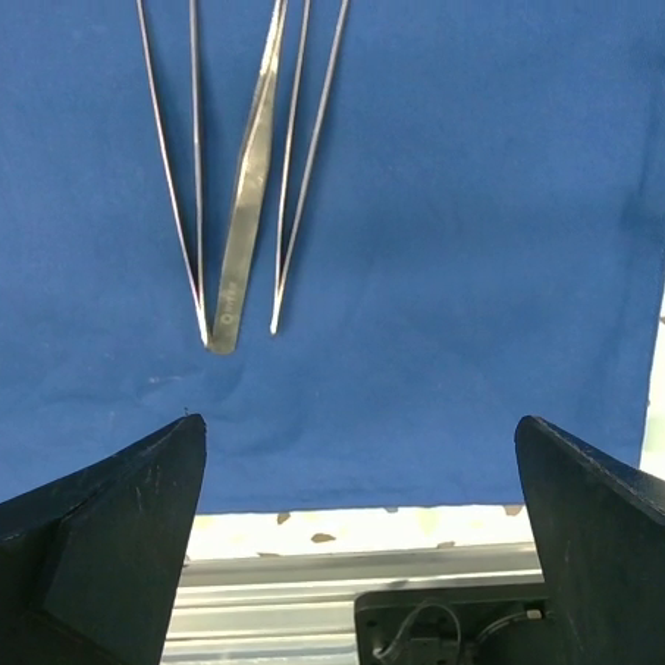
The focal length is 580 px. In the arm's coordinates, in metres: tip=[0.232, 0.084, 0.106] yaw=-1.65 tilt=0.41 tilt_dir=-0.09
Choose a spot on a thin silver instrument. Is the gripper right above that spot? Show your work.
Thin silver instrument: at (322, 99)
Spot straight below the gripper: (361, 305)
Error right in the image ≈ -0.013 m
Error up in the image ≈ 0.074 m
Image right, in the arm's axes = (cos(yaw), sin(yaw)) = (cos(-1.65), sin(-1.65)) = (-0.079, -0.997)
Image up, in the arm's axes = (-sin(yaw), cos(yaw)) = (0.997, -0.079)
Move = error right × image right + error up × image up = -0.013 × (-0.079, -0.997) + 0.074 × (0.997, -0.079) = (0.075, 0.007) m
Target = tip + move = (0.232, 0.084) + (0.075, 0.007) = (0.307, 0.091) m
Distance to move = √(0.075² + 0.007²) = 0.075 m
Lined up (within 0.02 m)? 0.075 ≥ 0.02, so no
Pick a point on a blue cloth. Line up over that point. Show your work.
Blue cloth: at (476, 285)
Spot straight below the gripper: (361, 305)
Error right in the image ≈ 0.044 m
Error up in the image ≈ 0.009 m
Image right, in the arm's axes = (cos(yaw), sin(yaw)) = (cos(-1.65), sin(-1.65)) = (-0.079, -0.997)
Image up, in the arm's axes = (-sin(yaw), cos(yaw)) = (0.997, -0.079)
Move = error right × image right + error up × image up = 0.044 × (-0.079, -0.997) + 0.009 × (0.997, -0.079) = (0.005, -0.045) m
Target = tip + move = (0.232, 0.084) + (0.005, -0.045) = (0.237, 0.039) m
Distance to move = √(0.005² + (-0.045)²) = 0.045 m
Lined up before moving (within 0.02 m)? 0.045 ≥ 0.02, so no
